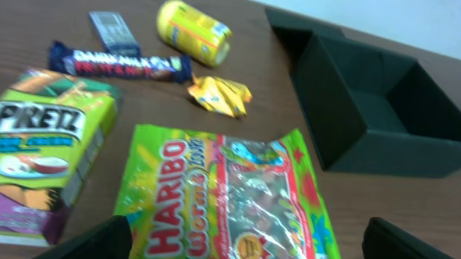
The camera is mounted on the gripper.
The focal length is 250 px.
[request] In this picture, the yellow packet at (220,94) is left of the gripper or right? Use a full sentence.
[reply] The yellow packet at (220,94) is positioned to the gripper's left.
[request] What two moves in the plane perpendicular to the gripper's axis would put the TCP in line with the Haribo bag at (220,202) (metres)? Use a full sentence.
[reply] In the gripper's own frame, pointing the fingers straight at the Haribo bag at (220,202) calls for a shift of 0.020 m left and 0.070 m down.
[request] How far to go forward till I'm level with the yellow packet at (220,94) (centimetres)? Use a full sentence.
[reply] Along the tool axis, the yellow packet at (220,94) sits beyond the tool tip by 21.6 cm.
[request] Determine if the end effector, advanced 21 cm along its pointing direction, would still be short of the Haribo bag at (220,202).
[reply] No
